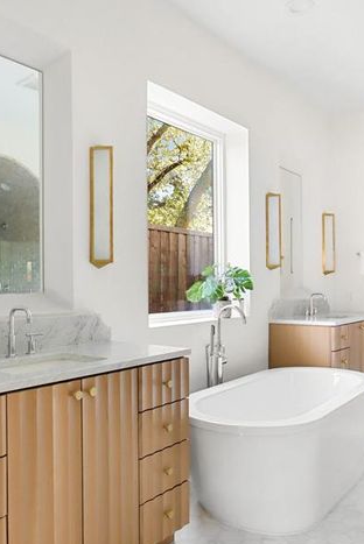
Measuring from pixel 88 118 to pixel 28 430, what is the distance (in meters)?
1.57

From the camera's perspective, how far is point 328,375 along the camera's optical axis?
12.4 feet

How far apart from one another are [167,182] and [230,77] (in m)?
0.88

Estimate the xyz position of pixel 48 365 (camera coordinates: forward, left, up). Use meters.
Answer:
(2.25, 0.53, -0.37)

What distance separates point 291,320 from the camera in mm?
4386

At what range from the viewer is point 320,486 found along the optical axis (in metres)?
2.67

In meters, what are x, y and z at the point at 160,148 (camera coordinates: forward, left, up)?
(3.67, 0.14, 0.81)

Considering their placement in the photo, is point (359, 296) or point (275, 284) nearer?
point (275, 284)

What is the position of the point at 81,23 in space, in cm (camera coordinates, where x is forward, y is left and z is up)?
(267, 48, 119)

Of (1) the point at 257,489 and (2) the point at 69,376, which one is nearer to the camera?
(2) the point at 69,376

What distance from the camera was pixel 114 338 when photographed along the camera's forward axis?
286cm

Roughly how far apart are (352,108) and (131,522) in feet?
14.8

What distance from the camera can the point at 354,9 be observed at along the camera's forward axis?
3.40m

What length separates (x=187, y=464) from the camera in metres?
2.46

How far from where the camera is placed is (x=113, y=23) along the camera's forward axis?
9.39 feet

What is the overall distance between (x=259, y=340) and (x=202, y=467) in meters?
1.73

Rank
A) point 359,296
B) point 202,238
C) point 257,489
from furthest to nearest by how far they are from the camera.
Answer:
point 359,296 > point 202,238 > point 257,489

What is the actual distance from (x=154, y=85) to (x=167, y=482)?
2109 millimetres

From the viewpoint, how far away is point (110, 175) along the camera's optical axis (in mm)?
2741

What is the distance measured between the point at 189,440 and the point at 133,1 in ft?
7.47

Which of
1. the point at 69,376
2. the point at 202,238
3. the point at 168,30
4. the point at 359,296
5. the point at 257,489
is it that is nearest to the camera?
the point at 69,376

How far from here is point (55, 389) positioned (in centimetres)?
183
